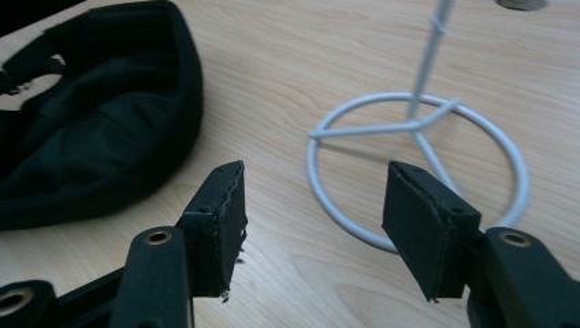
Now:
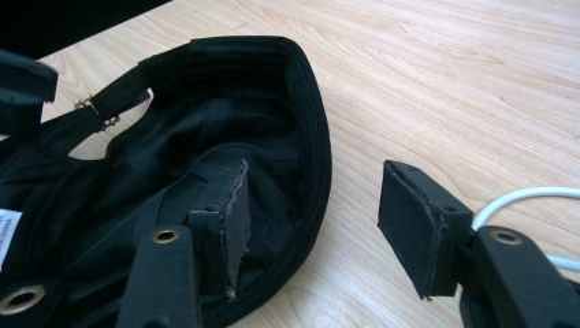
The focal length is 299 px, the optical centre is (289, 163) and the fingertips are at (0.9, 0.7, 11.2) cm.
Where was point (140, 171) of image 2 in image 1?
[49, 117]
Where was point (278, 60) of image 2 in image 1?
[164, 21]
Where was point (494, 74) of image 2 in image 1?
[358, 26]
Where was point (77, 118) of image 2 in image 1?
out of view
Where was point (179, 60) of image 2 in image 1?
[82, 28]
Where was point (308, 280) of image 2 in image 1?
[192, 179]
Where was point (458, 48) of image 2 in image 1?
[334, 11]
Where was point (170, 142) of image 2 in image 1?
[75, 92]
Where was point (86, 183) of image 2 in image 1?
[2, 130]
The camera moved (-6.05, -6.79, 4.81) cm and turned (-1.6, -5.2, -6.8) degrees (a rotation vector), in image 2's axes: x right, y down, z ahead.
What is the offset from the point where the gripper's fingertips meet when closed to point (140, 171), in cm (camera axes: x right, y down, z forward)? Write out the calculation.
In image 1: (49, 117)
Lens distortion: small
With the camera's turn undone = (49, 117) rotated by (1.6, 5.2, 6.8) degrees = (96, 87)
Shift in y = 87 - 171 = -84 px
Pixels from centre = 87 - 163 = -76 px
Depth = (focal length * move down - pixels from centre * move ahead) / shift = (299 * (-6.79) - (-76) * 4.81) / (-84) = (-2030.21 - (-365.56)) / (-84) = -1664.65 / (-84) = 19.8 cm
Right of the camera = (x - centre x) * depth / focal length = (140 - 289) * 19.8 / 299 = -9.9 cm
Down from the camera = (y - centre y) * depth / focal length = (171 - 163) * 19.8 / 299 = 0.5 cm
From the fingertips = (right, down, depth) - fingertips = (-9.9, 0.5, 19.8) - (0.9, 0.7, 11.2) = (-10.8, -0.2, 8.6) cm
Between the fingers? no
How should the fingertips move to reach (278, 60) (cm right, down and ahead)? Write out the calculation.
In image 1: (164, 21)
Lens distortion: small
With the camera's turn undone = (164, 21) rotated by (1.6, 5.2, 6.8) degrees = (211, 3)
Shift in x = 211 - 278 = -67 px
Pixels from centre = 211 - 289 = -78 px
Depth = (focal length * move right - pixels from centre * move ahead) / shift = (299 * (-6.05) - (-78) * 4.81) / (-67) = (-1808.95 - (-375.18)) / (-67) = -1433.77 / (-67) = 21.4 cm
Right of the camera = (x - centre x) * depth / focal length = (278 - 289) * 21.4 / 299 = -0.8 cm
Down from the camera = (y - centre y) * depth / focal length = (60 - 163) * 21.4 / 299 = -7.4 cm
From the fingertips = (right, down, depth) - fingertips = (-0.8, -7.4, 21.4) - (0.9, 0.7, 11.2) = (-1.7, -8.1, 10.2) cm
Between the fingers? no
